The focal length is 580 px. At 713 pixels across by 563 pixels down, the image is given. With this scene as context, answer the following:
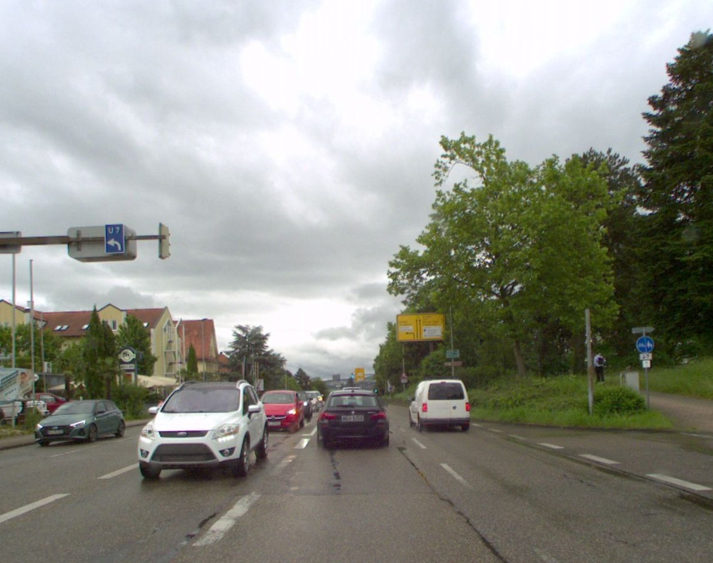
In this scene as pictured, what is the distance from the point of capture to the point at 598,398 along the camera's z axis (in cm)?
2056

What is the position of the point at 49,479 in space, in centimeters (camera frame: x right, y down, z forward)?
(-544, 344, 967)

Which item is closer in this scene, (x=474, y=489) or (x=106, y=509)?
(x=106, y=509)

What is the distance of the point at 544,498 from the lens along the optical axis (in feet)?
23.7

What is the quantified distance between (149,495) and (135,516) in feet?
4.88

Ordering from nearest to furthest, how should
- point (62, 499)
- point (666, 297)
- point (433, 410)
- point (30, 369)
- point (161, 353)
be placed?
point (62, 499), point (433, 410), point (30, 369), point (666, 297), point (161, 353)

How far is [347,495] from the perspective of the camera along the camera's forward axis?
7646 mm

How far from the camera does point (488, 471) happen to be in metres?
9.55

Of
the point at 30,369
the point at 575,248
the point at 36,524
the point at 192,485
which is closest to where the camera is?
the point at 36,524

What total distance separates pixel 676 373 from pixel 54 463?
27988 millimetres

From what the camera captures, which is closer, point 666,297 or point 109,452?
point 109,452

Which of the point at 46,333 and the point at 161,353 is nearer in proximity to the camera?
the point at 46,333

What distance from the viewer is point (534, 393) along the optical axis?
24.3 meters

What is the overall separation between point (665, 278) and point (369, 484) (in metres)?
33.0

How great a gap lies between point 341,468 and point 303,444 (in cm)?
474

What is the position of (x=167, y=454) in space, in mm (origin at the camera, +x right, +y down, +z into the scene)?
(-3028, 2730, 8857)

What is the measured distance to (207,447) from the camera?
30.0 ft

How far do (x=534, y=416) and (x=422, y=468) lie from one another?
13.1 meters

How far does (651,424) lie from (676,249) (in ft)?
58.8

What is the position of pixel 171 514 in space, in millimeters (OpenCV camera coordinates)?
(-2238, 2764, 6567)

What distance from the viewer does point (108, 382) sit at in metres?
34.5

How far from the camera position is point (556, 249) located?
87.2 feet

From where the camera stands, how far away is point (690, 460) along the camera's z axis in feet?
34.5
